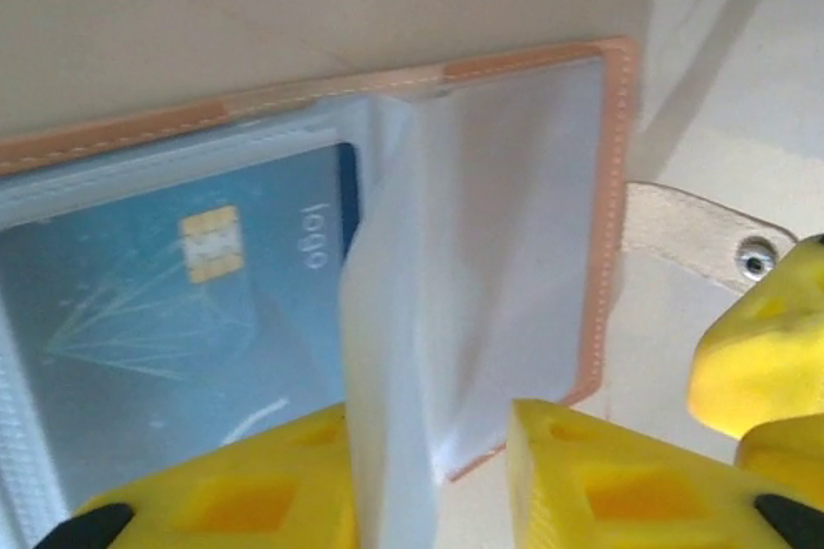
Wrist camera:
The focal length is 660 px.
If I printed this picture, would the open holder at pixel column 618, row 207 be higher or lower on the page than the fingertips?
higher
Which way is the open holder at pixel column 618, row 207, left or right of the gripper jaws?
right
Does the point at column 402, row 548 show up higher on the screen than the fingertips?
no
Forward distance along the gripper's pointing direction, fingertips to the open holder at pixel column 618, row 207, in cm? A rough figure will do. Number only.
9
